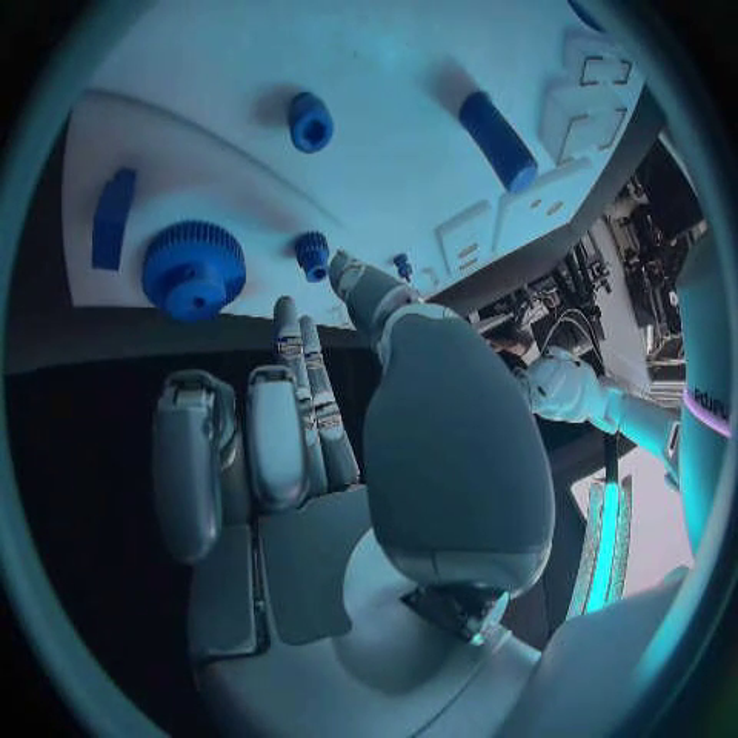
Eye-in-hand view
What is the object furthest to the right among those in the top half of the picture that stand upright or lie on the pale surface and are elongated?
A blue ribbed cylinder

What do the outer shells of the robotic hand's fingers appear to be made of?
They appear to be made of smooth, hard plastic or metal.

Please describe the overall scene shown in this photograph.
A robotic hand with jointed fingers reaches towards a pale work surface on which several blue parts are spread out. Dark equipment and cables are visible on the right, along with a glowing cyan light strip. The view is circular and distorted, with dark corners.

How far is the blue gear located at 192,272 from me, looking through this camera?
Around 7.9 centimetres.

